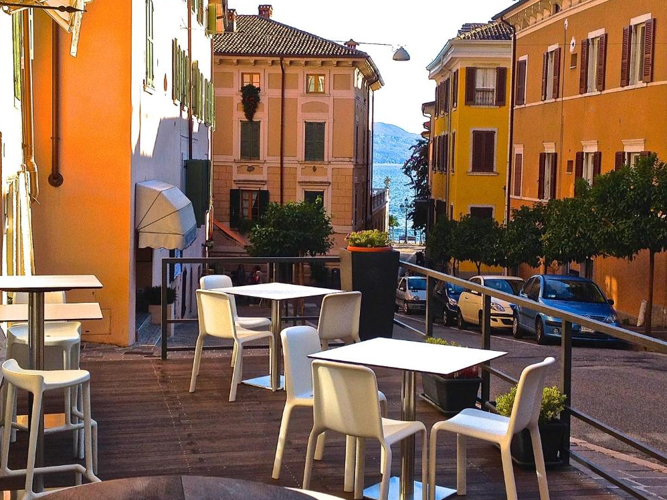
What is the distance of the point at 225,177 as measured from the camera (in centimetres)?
4569

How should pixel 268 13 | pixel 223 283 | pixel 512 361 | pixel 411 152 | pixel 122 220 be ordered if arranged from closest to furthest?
pixel 223 283
pixel 122 220
pixel 512 361
pixel 268 13
pixel 411 152

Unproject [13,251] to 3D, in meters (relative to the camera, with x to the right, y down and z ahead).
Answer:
(-3.31, 0.01, 10.44)

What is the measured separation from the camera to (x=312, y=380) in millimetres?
6070

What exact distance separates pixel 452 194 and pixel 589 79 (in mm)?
17192

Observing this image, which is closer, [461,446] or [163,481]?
[163,481]

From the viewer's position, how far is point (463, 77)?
44.1 m

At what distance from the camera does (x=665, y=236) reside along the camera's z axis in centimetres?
2161

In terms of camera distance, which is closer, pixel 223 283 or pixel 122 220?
pixel 223 283

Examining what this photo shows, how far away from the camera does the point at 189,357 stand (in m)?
10.6

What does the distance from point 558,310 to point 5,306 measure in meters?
3.96

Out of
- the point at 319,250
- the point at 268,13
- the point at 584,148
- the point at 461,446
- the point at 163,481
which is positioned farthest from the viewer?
the point at 268,13

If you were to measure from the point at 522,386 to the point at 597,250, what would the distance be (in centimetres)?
1933

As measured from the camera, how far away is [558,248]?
81.5 ft

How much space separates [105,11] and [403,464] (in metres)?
9.51

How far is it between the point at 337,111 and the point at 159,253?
28694 millimetres

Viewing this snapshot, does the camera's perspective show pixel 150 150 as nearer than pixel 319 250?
Yes

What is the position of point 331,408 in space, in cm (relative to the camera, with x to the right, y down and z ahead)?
(-1, 82, 526)

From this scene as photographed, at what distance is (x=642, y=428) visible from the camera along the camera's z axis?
40.7 feet

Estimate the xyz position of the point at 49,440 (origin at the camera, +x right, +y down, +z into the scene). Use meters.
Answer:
(-1.98, 1.32, 7.01)

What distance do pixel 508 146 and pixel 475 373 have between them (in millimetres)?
30634

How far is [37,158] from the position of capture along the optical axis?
13.2 m

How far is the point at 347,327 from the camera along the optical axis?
8.41 meters
